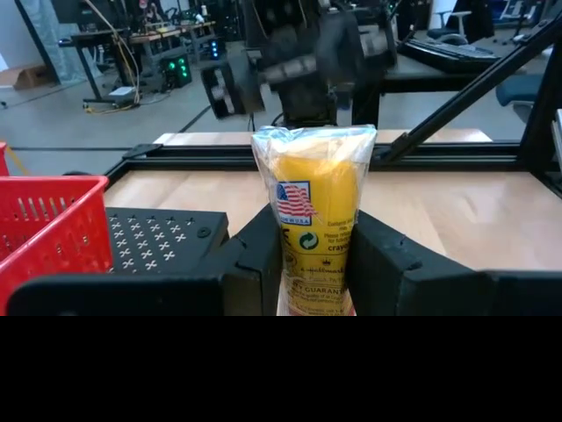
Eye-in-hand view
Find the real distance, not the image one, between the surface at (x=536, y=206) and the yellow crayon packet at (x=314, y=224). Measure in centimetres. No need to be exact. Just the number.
45

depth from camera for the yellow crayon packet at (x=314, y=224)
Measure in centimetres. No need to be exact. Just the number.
8

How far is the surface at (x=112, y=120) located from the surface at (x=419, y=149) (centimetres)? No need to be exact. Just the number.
373

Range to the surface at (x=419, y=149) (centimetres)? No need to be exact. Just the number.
51

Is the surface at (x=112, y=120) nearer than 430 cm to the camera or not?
yes

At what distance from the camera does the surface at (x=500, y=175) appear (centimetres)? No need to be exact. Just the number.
45

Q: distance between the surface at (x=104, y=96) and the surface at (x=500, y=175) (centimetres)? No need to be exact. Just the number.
446

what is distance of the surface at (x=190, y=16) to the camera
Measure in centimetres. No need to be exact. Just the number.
525

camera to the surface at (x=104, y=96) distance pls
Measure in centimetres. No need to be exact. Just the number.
382

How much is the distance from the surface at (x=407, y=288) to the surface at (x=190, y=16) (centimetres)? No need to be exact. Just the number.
612

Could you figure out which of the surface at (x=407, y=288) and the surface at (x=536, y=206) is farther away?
surface at (x=536, y=206)

